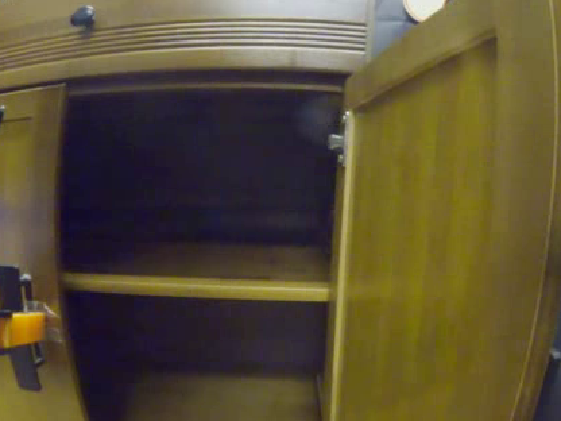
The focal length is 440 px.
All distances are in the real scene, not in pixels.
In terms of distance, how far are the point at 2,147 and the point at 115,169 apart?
0.34m

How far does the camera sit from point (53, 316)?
330 millimetres

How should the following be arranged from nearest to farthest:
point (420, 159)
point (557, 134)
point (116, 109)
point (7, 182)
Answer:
point (557, 134) < point (420, 159) < point (7, 182) < point (116, 109)

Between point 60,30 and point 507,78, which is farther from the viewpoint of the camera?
point 60,30

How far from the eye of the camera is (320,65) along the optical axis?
34.7 cm

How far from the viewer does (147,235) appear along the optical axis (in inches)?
25.90

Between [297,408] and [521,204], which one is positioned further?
[297,408]

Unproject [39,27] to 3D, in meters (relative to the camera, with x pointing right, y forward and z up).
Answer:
(-0.251, 0.354, 0.219)

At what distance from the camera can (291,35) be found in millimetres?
349

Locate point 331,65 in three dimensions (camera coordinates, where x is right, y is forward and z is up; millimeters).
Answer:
(38, 346, 140)

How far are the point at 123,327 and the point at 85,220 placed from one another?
214mm

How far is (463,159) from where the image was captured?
0.14 m

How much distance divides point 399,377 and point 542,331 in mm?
114

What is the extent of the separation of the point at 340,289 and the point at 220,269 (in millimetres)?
174

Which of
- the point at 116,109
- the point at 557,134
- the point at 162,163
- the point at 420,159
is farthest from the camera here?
the point at 162,163

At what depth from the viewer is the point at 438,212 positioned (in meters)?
0.16

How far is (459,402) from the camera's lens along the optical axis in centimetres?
12.7

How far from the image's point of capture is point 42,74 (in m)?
0.35

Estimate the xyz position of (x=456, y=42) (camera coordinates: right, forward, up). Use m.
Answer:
(0.065, 0.148, 0.078)

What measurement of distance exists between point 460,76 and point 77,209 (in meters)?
0.65

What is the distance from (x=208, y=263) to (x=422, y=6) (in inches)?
35.45

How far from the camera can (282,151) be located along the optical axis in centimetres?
65.5
